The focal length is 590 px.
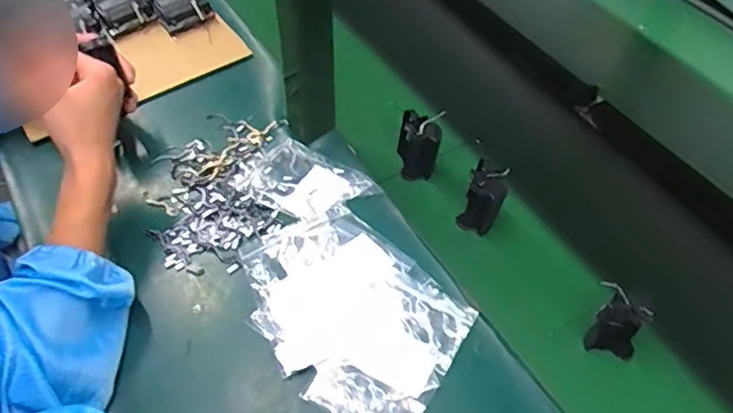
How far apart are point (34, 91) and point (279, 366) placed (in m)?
0.43

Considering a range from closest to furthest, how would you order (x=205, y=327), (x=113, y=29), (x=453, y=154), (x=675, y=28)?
(x=205, y=327) → (x=453, y=154) → (x=113, y=29) → (x=675, y=28)

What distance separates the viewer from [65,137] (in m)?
0.52

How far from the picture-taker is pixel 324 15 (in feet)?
1.90

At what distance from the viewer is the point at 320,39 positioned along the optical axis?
598 millimetres

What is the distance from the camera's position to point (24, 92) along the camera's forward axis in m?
0.67

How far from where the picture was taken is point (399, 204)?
673 mm

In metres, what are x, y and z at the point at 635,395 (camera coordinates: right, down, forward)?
(0.248, 0.175, 0.542)

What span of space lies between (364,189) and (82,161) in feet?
0.91

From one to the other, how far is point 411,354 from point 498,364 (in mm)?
83

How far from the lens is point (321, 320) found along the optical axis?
559 mm

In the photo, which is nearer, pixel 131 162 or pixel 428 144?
pixel 428 144

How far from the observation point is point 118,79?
587 mm

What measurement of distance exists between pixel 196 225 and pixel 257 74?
26.5 cm

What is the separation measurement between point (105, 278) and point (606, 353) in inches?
18.46

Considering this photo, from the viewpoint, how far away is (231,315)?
0.57 m

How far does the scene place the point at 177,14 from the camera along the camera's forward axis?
0.80 metres

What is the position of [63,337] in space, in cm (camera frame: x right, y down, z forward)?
(-25.7, 11.1, 49.8)

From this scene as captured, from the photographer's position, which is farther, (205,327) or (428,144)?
(428,144)

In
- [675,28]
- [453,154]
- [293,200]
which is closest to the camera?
[293,200]

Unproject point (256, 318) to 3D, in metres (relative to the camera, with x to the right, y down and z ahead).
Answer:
(-0.105, 0.107, 0.561)

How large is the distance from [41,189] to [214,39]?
1.011 feet

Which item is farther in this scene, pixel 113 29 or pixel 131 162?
pixel 113 29
